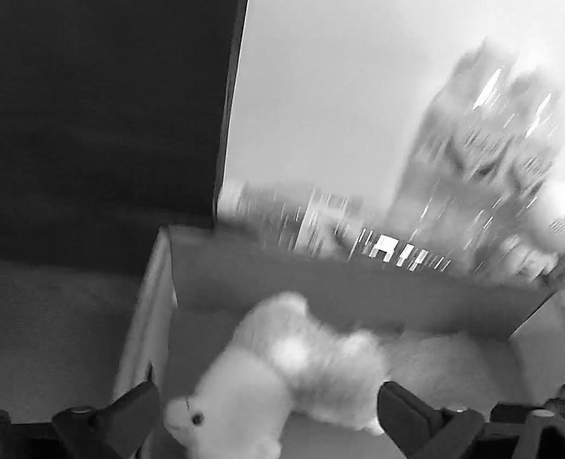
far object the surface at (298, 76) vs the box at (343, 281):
The surface at (298, 76)
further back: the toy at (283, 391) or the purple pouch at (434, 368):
The purple pouch
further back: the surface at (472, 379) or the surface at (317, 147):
The surface at (317, 147)
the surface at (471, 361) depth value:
293 millimetres
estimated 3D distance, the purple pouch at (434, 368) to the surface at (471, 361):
43 millimetres
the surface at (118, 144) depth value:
241 millimetres
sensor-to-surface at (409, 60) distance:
319 millimetres
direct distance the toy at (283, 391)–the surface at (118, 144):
182 millimetres
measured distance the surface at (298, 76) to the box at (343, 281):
180 millimetres
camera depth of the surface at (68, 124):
231 millimetres
